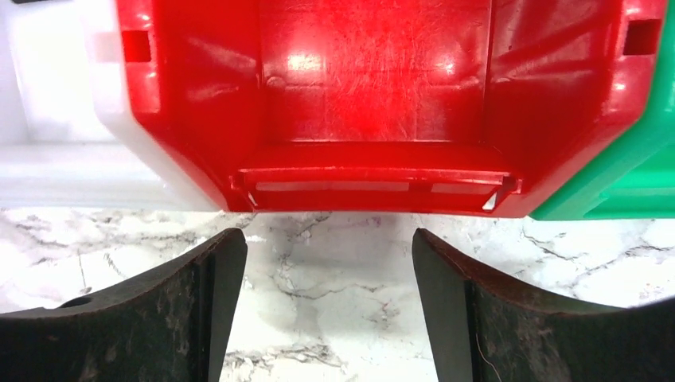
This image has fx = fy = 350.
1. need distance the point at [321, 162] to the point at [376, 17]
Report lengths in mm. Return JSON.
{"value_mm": 71}
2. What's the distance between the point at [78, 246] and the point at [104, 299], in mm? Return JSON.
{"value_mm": 145}
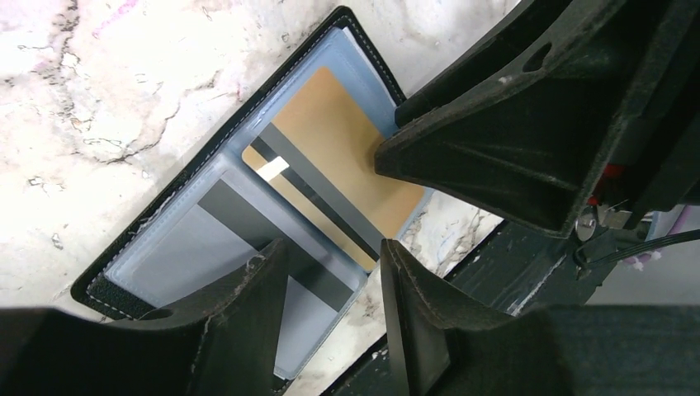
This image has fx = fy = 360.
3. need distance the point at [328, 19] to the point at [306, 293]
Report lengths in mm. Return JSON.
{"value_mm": 126}
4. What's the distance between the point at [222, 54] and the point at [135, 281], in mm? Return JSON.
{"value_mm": 95}
